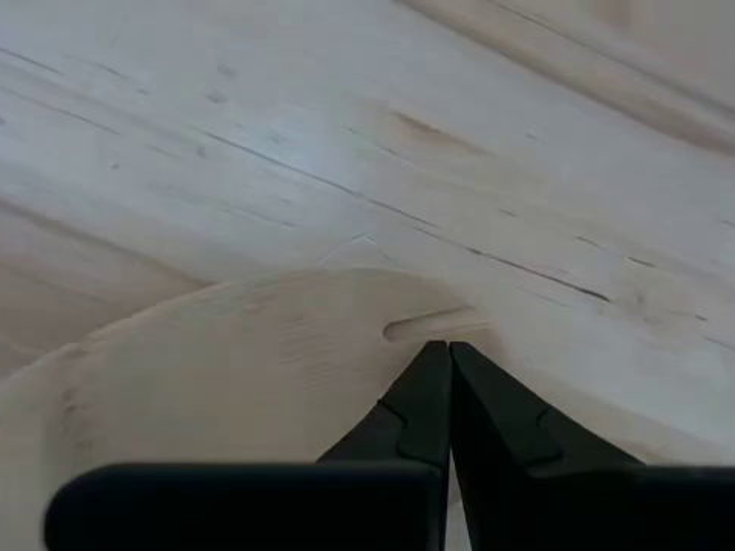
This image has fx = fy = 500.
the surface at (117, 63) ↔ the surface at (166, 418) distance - 7.7 centimeters.
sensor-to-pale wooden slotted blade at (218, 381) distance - 10.9 centimeters.
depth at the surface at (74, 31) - 11.0 centimeters.
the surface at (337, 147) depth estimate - 11.4 centimeters.
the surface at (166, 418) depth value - 10.8 centimeters.
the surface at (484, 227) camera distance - 11.6 centimeters.
